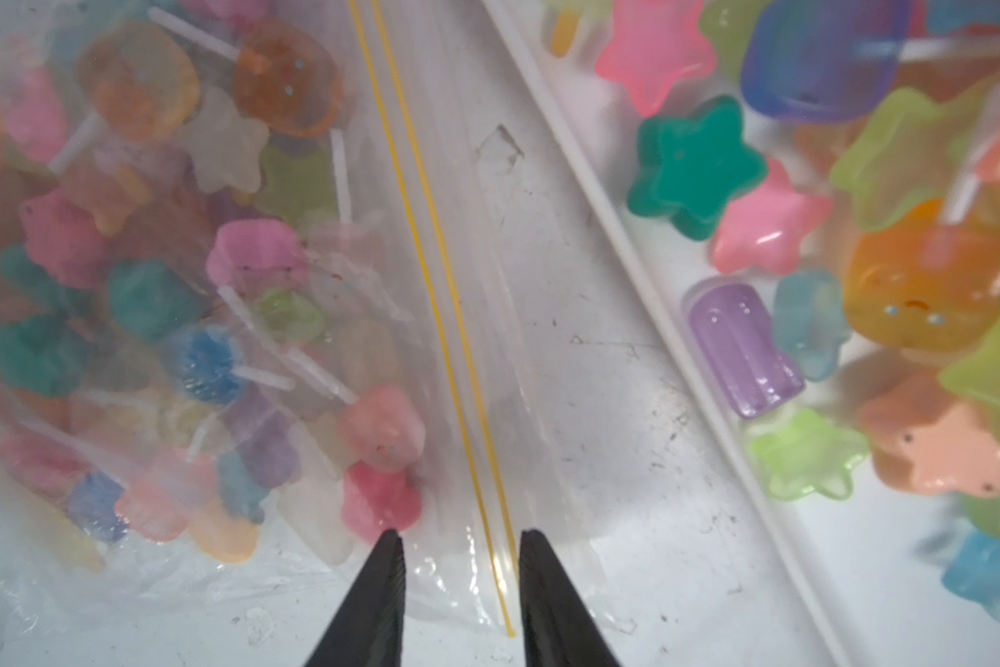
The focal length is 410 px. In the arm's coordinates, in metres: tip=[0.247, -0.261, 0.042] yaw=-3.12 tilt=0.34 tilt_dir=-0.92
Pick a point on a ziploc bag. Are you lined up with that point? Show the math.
Ziploc bag: at (449, 149)
Where the gripper would land: (485, 492)
Offset right in the picture ≈ -0.008 m
Offset up in the picture ≈ 0.086 m
Picture right, in the arm's axes = (cos(yaw), sin(yaw)) = (cos(-3.12), sin(-3.12)) = (-1.000, -0.022)
Picture up, in the arm's axes = (-sin(yaw), cos(yaw)) = (0.022, -1.000)
Move = offset right × picture right + offset up × picture up = -0.008 × (-1.000, -0.022) + 0.086 × (0.022, -1.000) = (0.010, -0.086) m
Target = tip + move = (0.247, -0.261) + (0.010, -0.086) = (0.257, -0.347) m
Length of the move = √(0.010² + (-0.086)²) = 0.087 m
Lined up (within 0.02 m)? 0.087 ≥ 0.02, so no
